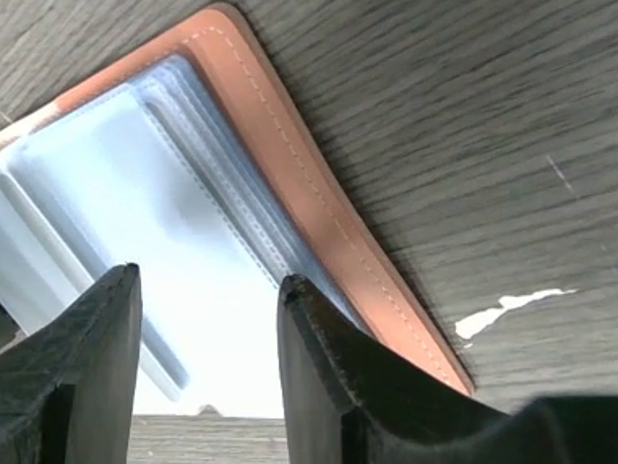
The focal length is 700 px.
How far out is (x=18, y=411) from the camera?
0.07m

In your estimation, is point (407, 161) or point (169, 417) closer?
point (407, 161)

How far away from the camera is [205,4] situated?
12.7 cm

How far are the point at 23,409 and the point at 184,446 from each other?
199 mm

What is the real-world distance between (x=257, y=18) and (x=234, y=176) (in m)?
0.03

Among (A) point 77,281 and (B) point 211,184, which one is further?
(A) point 77,281

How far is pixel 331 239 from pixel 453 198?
28mm

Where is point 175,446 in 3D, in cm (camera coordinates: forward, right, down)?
(26.5, -5.1, 8.1)

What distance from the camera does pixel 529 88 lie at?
111 mm

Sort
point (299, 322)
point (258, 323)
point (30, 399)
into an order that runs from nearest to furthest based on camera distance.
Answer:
1. point (30, 399)
2. point (299, 322)
3. point (258, 323)

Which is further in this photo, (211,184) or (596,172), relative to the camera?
(211,184)

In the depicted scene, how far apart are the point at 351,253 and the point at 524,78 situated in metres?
0.05

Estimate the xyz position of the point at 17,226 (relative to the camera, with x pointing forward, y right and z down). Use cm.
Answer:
(19.2, -8.4, -0.1)

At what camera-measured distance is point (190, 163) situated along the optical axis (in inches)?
5.72

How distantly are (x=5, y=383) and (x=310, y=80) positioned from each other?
0.245 feet

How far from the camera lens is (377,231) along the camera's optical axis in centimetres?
14.5

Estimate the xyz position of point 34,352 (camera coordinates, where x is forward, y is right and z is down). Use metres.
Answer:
(0.093, -0.038, 0.017)

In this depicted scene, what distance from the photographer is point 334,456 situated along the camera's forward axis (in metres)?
0.08

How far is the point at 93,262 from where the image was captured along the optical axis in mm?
183

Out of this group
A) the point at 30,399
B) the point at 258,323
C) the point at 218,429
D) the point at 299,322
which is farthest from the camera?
the point at 218,429

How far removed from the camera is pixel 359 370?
9.2 cm

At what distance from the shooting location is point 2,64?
165 mm
